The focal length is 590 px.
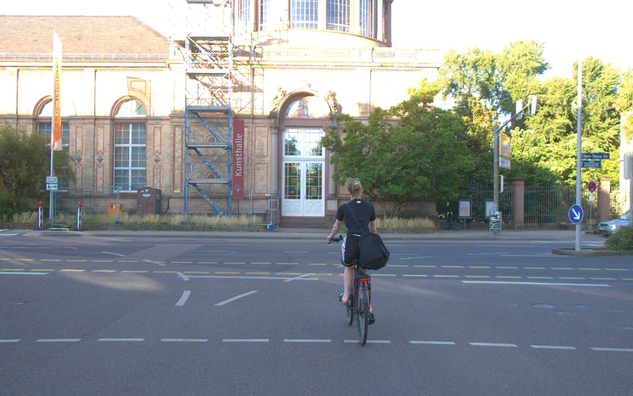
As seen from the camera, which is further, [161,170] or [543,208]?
[543,208]

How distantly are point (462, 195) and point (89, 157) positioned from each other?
23929 millimetres

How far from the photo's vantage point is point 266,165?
118ft

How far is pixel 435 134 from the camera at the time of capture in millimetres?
31612

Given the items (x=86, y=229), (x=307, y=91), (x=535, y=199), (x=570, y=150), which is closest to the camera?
(x=86, y=229)

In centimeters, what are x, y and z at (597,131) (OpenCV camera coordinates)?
(3178, -715, 6680)

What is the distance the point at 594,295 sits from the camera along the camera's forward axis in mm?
10671

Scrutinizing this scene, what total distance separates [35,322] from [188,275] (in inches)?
201

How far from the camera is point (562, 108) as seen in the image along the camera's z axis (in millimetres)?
65722

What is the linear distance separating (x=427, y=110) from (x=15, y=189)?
24.6 meters

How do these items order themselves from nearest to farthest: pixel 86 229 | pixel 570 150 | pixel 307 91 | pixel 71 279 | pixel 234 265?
pixel 71 279
pixel 234 265
pixel 86 229
pixel 307 91
pixel 570 150

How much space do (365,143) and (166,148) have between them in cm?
1277

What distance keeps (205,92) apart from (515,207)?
20.2 meters

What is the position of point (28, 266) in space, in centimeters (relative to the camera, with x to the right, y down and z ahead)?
(-700, 158, 1429)

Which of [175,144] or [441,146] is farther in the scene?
[175,144]

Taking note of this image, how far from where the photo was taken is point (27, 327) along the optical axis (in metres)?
7.44

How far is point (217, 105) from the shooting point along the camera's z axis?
115 ft

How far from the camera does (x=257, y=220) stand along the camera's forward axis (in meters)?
32.2

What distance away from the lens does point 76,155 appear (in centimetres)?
3698

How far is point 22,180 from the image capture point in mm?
32949

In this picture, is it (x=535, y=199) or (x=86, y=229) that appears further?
(x=535, y=199)

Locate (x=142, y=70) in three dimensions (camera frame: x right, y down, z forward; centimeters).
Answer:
(-1091, -759, 3690)

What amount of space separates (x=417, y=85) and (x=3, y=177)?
24981 mm
